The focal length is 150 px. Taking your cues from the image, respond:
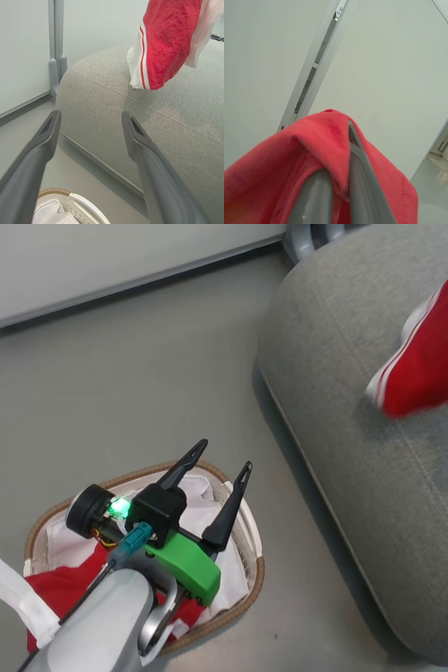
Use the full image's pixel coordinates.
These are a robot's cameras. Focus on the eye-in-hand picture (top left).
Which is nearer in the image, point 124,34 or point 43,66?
point 43,66

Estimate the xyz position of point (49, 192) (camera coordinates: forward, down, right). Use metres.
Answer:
(0.316, 0.177, -0.135)

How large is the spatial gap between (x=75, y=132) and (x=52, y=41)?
422 mm

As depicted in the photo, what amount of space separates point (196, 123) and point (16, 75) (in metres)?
0.586

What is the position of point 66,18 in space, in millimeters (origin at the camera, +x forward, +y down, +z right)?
(609, -405, -191)

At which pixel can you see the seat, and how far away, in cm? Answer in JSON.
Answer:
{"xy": [183, 124], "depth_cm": 32.1}

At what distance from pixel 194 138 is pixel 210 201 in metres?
0.132

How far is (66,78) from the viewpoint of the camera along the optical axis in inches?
16.28

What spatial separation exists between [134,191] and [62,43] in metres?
0.646

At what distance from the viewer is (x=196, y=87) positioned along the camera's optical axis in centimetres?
38.3

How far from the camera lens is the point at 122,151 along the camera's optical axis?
380mm

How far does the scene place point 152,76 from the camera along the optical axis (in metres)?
0.270

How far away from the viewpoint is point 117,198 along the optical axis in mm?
495

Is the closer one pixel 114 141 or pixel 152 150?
pixel 152 150

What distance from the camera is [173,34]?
0.245 meters

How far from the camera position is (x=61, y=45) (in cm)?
65.5

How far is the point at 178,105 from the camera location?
1.114 feet

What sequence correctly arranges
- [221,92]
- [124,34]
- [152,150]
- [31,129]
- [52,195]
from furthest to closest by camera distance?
[124,34], [31,129], [221,92], [52,195], [152,150]
